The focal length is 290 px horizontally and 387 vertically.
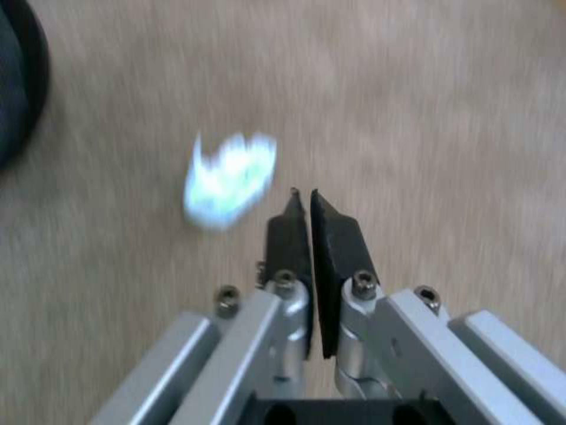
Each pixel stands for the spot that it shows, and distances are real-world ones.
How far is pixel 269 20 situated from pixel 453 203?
336mm

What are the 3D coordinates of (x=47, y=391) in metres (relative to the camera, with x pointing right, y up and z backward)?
(-0.191, -0.109, -0.231)

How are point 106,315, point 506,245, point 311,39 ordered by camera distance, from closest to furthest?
point 106,315 → point 506,245 → point 311,39

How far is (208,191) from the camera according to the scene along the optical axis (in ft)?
1.051

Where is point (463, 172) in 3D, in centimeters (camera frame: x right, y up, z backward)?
(23.1, 3.9, -36.7)

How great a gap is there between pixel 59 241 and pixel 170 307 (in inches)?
4.90

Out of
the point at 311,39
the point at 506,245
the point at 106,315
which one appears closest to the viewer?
the point at 106,315

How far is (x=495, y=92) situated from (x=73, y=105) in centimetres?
58.6

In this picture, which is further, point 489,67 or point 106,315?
point 489,67

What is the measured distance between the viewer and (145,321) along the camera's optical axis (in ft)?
0.856

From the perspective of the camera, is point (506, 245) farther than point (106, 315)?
Yes

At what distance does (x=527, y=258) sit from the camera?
0.323 m

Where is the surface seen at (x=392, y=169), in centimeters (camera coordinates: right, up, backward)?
(13.6, 4.0, -35.7)

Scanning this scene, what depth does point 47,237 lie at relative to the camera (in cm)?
28.2

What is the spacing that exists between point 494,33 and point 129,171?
0.610 metres

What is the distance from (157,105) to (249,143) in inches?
4.87

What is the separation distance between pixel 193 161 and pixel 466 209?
1.074 ft

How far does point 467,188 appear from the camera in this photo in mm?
356

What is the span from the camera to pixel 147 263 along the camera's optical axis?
0.282m

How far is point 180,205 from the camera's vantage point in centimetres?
31.0

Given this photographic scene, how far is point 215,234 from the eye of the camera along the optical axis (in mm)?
301

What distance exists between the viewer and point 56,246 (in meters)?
0.279

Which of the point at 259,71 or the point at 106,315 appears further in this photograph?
the point at 259,71
